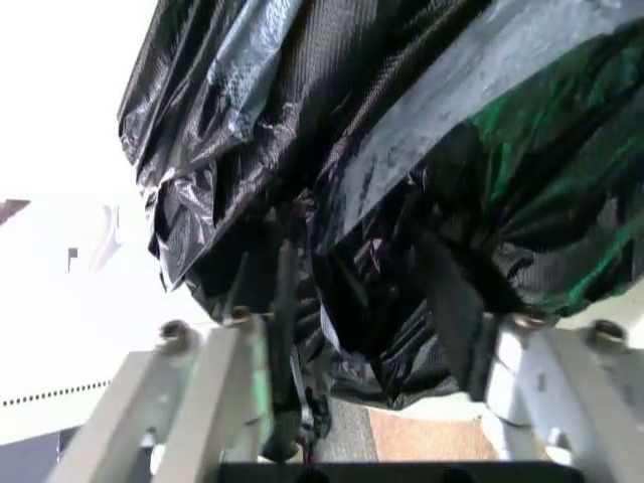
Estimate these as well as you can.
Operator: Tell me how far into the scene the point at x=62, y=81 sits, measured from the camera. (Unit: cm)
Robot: 43.0
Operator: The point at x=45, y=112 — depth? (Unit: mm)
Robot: 455
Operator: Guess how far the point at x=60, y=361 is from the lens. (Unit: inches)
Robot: 37.5
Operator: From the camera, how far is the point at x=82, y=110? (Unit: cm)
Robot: 46.9
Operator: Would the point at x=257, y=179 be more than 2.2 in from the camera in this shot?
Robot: Yes
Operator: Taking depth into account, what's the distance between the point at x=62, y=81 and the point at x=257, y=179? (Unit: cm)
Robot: 45.5
